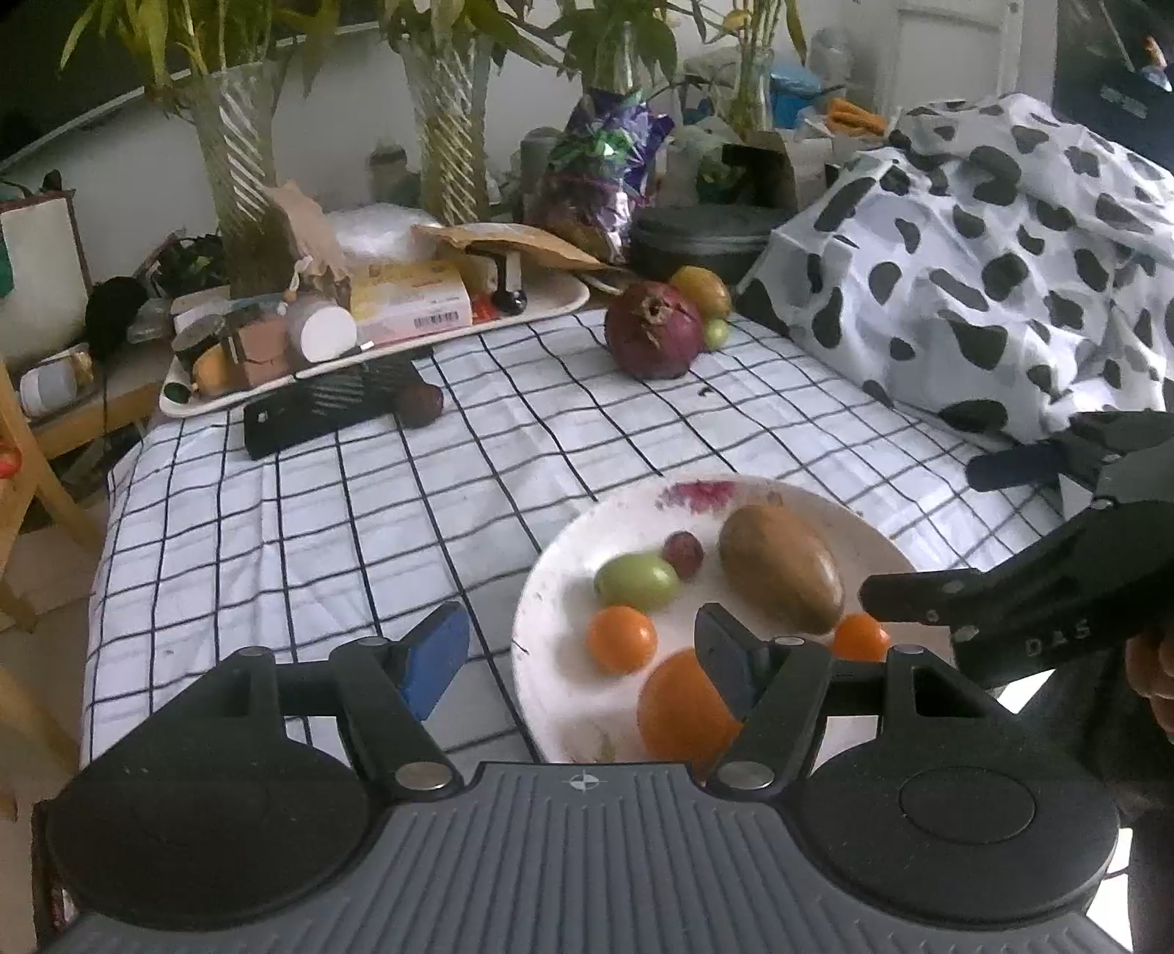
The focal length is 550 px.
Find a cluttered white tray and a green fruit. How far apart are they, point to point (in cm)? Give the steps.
Cluttered white tray: at (552, 293), depth ≈ 52.9 cm
Green fruit: at (637, 581), depth ≈ 24.0 cm
Gap in the image plane ≈ 24.5 cm
Depth gap = 52.9 - 24.0 = 28.9 cm
Total distance = √(gap in the image plane² + depth gap²) = √(24.5² + 28.9²) = 37.9 cm
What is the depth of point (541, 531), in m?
0.30
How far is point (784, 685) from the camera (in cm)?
8.1
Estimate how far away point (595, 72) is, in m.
0.54
